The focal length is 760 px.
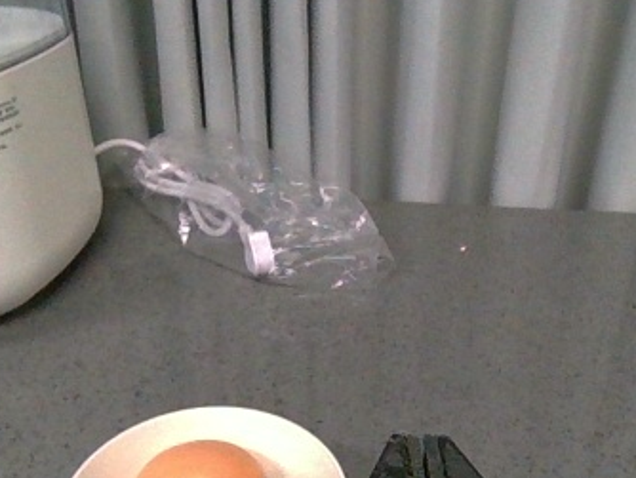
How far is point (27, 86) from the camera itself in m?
0.478

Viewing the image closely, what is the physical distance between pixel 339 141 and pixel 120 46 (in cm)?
20.8

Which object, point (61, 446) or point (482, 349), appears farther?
point (482, 349)

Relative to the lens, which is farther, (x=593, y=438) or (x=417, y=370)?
(x=417, y=370)

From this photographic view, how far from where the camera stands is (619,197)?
701 millimetres

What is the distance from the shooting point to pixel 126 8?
667mm

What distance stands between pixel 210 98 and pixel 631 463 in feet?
1.512

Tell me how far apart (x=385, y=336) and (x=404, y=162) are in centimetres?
25.9

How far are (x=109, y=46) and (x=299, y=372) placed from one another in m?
0.359

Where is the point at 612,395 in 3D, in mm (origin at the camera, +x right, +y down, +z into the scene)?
(177, 94, 446)

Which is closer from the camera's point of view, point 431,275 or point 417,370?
point 417,370

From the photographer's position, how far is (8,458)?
40.1 centimetres

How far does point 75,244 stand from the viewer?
55.7cm

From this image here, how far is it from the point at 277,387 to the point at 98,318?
15.1 centimetres

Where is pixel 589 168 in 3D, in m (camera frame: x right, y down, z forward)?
(0.259, -0.067, 0.719)

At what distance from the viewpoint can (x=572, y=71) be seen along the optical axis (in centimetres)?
64.9

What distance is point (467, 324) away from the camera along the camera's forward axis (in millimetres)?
520

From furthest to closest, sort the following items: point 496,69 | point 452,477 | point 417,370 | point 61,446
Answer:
point 496,69, point 417,370, point 61,446, point 452,477

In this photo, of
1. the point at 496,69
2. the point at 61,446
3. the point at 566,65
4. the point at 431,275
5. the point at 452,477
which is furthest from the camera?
the point at 496,69

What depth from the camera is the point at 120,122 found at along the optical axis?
2.315 ft

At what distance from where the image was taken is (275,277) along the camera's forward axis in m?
0.568

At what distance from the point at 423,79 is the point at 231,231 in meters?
0.222

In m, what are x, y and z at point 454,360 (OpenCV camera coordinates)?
(0.087, 0.078, 0.480)
